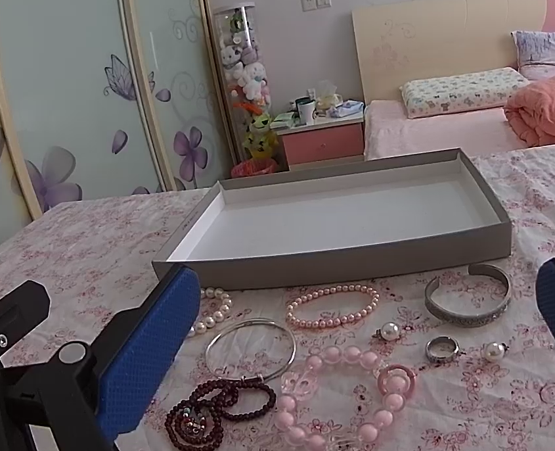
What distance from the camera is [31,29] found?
1.035 meters

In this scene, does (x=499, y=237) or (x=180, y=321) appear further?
(x=499, y=237)

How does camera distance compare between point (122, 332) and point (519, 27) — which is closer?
point (122, 332)

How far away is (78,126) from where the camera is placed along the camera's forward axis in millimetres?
1306

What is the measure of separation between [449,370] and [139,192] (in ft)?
5.251

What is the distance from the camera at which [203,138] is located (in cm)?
220.4

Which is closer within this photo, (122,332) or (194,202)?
(122,332)

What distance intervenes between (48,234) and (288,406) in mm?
550

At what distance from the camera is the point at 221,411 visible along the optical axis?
0.243 metres

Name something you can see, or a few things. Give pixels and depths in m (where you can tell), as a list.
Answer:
- tray (330, 257): 0.328 m
- silver bangle (251, 348)

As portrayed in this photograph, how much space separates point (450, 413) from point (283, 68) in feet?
7.732

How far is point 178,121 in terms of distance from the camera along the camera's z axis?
194.9 centimetres

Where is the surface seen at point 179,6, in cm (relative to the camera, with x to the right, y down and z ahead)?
(-59.0, -114.5, 194.5)

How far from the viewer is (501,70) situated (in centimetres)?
186.2

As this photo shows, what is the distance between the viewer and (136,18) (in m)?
1.550

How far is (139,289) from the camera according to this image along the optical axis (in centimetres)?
40.7

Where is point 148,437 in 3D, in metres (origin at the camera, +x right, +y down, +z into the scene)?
(-0.092, 0.141, 0.234)

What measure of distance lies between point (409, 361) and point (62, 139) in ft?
4.365
